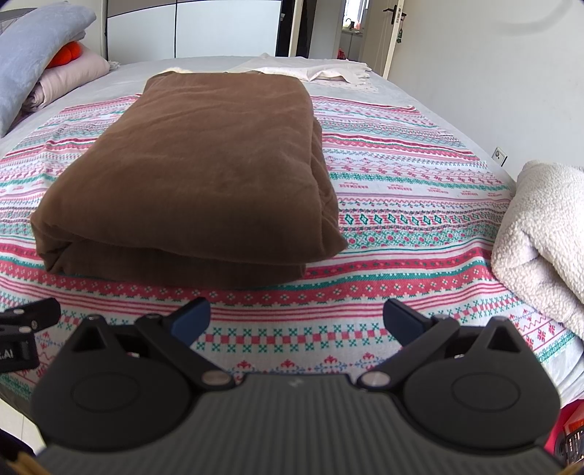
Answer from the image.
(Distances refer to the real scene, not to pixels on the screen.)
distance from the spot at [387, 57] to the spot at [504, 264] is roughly 211.2 cm
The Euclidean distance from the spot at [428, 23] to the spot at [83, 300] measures 208.9 cm.
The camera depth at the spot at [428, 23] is 121.5 cm.
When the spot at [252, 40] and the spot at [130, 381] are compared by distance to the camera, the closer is the spot at [130, 381].
